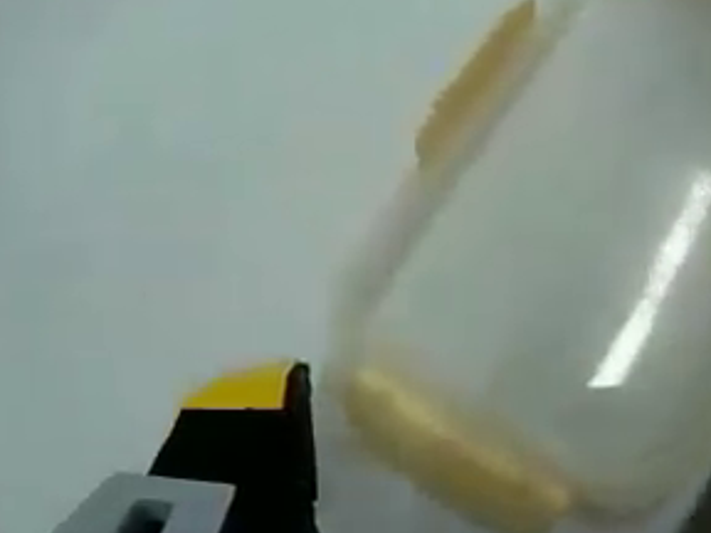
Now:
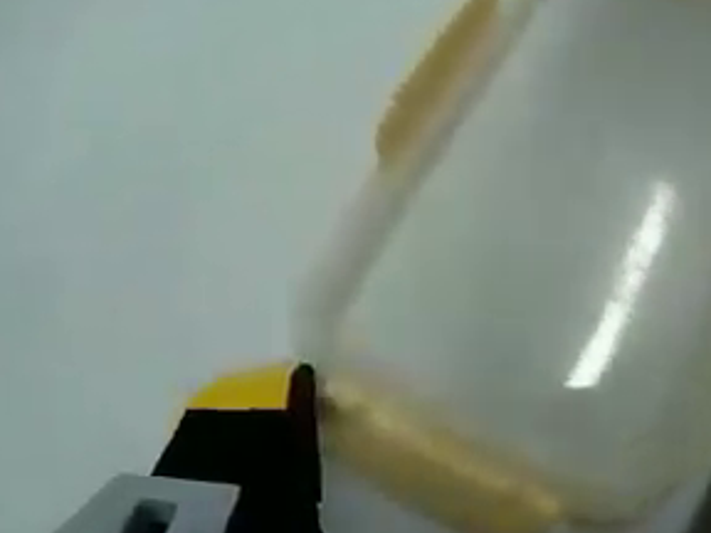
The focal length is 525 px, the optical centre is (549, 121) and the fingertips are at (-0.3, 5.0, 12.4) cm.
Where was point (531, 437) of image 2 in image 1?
[548, 430]
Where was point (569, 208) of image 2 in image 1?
[601, 211]
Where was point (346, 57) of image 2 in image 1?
[389, 60]
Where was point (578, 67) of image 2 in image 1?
[612, 77]
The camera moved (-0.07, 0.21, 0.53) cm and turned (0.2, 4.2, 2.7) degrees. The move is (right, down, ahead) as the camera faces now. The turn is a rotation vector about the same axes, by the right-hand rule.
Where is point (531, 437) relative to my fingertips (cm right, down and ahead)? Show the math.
Match in image 1: (548, 430)
Lens distortion: too large to triangulate
Estimated depth: about 11.0 cm
Right of the camera: about -0.5 cm
Down from the camera: about 7.6 cm
From the fingertips = (right, down, depth) - fingertips = (-0.5, 7.6, 11.0) - (-0.3, 5.0, 12.4) = (-0.2, 2.6, -1.4) cm
Is that point where the fingertips would close? no
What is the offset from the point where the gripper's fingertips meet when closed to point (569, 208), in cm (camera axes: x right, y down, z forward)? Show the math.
Match in image 1: (601, 211)
Lens distortion: small
Corrected for the turn = (601, 211) rotated by (-0.2, -4.2, -2.7) degrees = (567, 211)
Disparity in y = 211 - 208 = 3 px, too small to triangulate
Estimated depth: about 14.3 cm
Right of the camera = (x - centre x) * depth / focal length = (569 - 549) * 14.3 / 525 = 0.5 cm
Down from the camera = (y - centre y) * depth / focal length = (208 - 121) * 14.3 / 525 = 2.4 cm
From the fingertips = (right, down, depth) - fingertips = (0.5, 2.4, 14.3) - (-0.3, 5.0, 12.4) = (0.8, -2.6, 1.9) cm
Is that point where the fingertips would close? no
